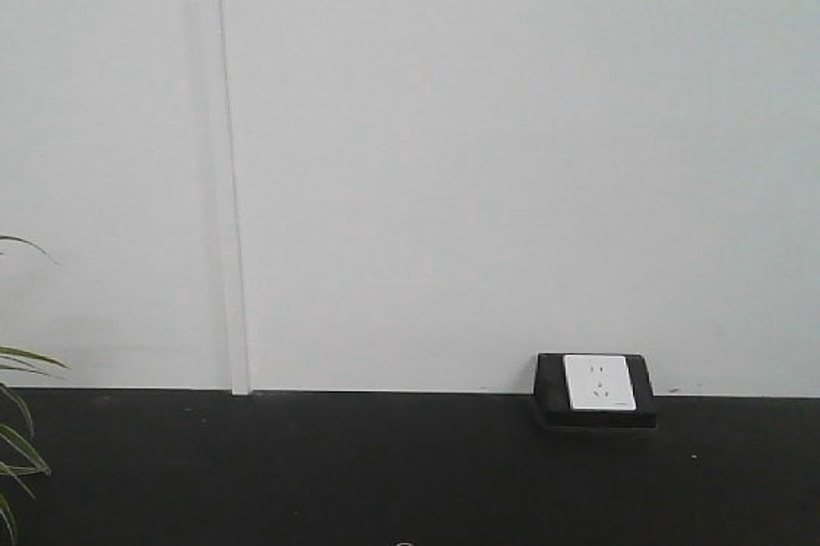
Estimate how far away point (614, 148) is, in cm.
92.2
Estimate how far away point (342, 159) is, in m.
0.931
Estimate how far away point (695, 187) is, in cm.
93.7
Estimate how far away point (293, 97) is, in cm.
90.1
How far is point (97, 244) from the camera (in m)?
0.995
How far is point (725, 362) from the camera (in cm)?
103.4
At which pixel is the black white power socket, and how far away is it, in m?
(573, 390), 0.987 m
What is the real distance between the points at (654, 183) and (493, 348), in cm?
30.3
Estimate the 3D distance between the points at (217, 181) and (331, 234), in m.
0.164
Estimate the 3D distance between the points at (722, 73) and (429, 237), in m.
0.405
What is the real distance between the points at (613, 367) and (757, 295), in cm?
21.7
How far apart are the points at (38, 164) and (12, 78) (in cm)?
10.8
